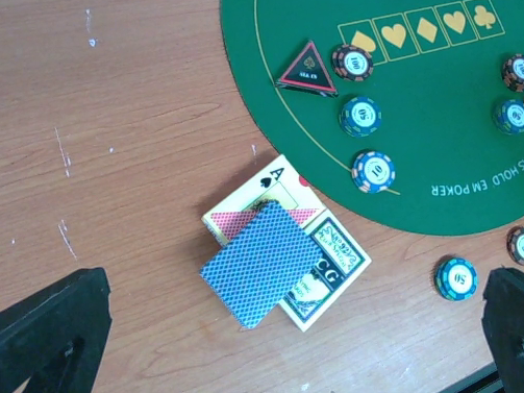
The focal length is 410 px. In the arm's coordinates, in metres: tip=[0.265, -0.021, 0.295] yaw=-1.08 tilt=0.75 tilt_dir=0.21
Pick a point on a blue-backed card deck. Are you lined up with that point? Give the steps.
Blue-backed card deck: pixel (271, 254)
Where the gripper would land if lowered straight down: (218, 272)
Gap right in the picture ≈ 0.043 m
Gap up in the picture ≈ 0.014 m
Picture right, in the arm's axes = (cos(yaw), sin(yaw)) = (cos(-1.08), sin(-1.08)) = (0.471, -0.882)
Picture up, in the arm's axes = (-sin(yaw), cos(yaw)) = (0.882, 0.471)
Move = gap right × picture right + gap up × picture up = 0.043 × (0.471, -0.882) + 0.014 × (0.882, 0.471) = (0.033, -0.031) m
Goal = tip + move = (0.265, -0.021) + (0.033, -0.031) = (0.298, -0.052) m
Length of the move = √(0.033² + (-0.031)²) = 0.045 m
Lined up (within 0.02 m)? 0.045 ≥ 0.02, so no
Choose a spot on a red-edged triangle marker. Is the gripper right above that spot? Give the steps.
Red-edged triangle marker: pixel (305, 74)
Where the gripper would land if lowered straight down: (218, 272)
Gap right in the picture ≈ 0.080 m
Gap up in the picture ≈ 0.194 m
Picture right, in the arm's axes = (cos(yaw), sin(yaw)) = (cos(-1.08), sin(-1.08)) = (0.471, -0.882)
Picture up, in the arm's axes = (-sin(yaw), cos(yaw)) = (0.882, 0.471)
Move = gap right × picture right + gap up × picture up = 0.080 × (0.471, -0.882) + 0.194 × (0.882, 0.471) = (0.209, 0.021) m
Goal = tip + move = (0.265, -0.021) + (0.209, 0.021) = (0.474, 0.000) m
Length of the move = √(0.209² + 0.021²) = 0.210 m
Lined up (within 0.02 m)? 0.210 ≥ 0.02, so no
